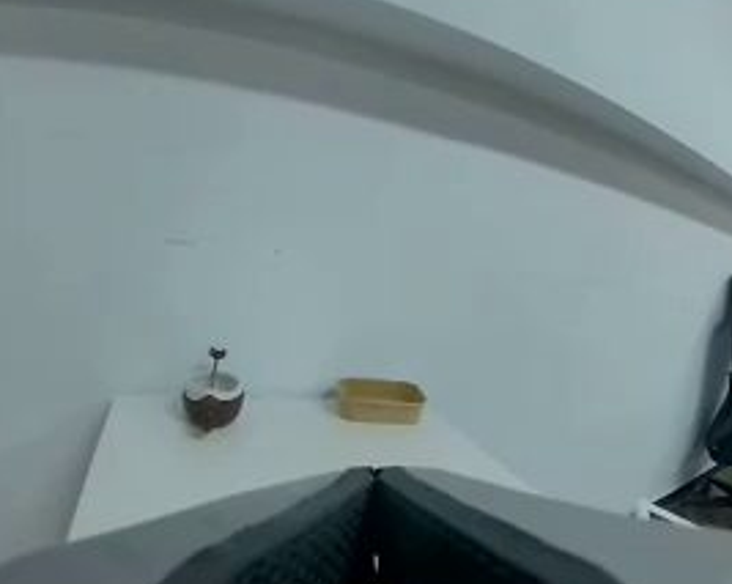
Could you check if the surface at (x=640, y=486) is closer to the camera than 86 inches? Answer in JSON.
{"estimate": true}
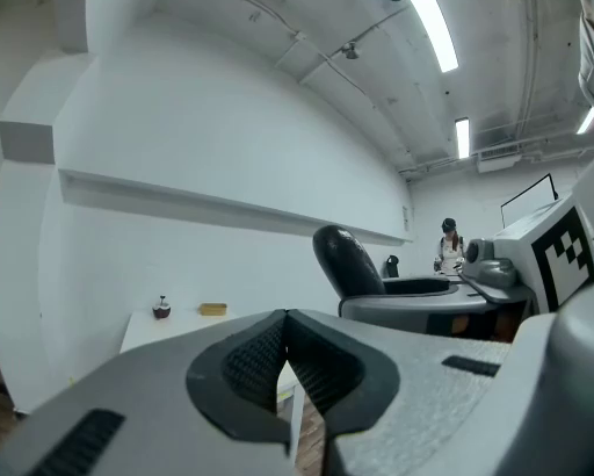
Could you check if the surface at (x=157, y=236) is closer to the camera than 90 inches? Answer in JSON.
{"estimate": true}
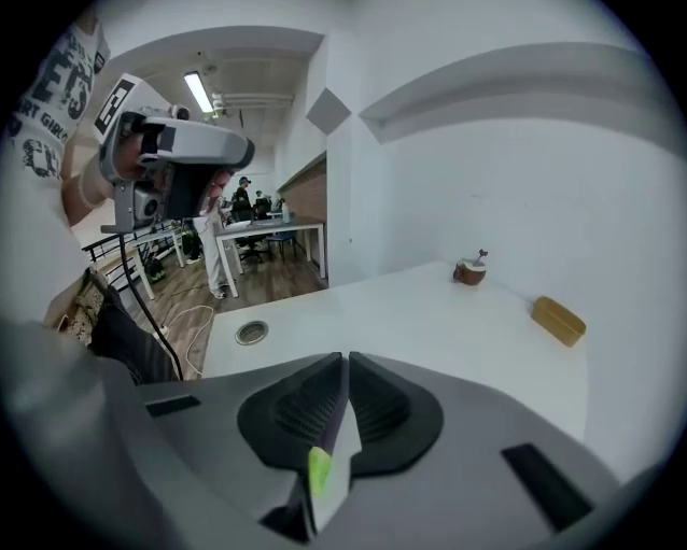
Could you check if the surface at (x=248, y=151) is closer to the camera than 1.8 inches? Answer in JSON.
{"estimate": false}
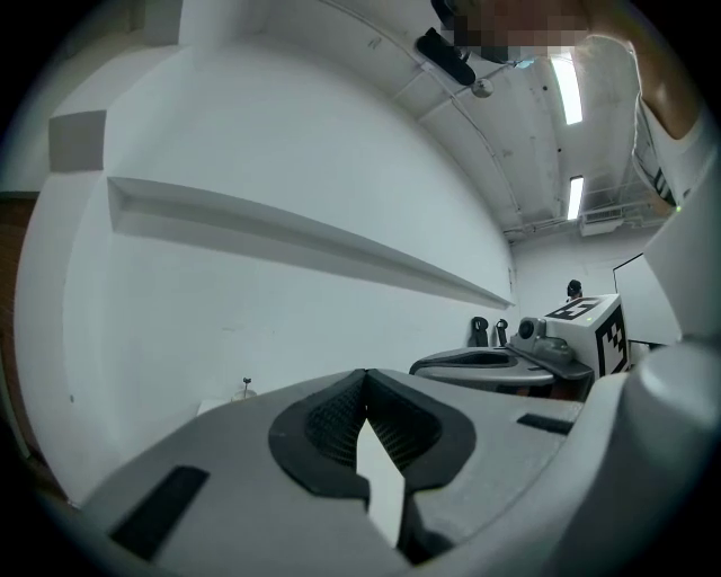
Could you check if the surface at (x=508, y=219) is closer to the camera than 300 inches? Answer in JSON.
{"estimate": true}
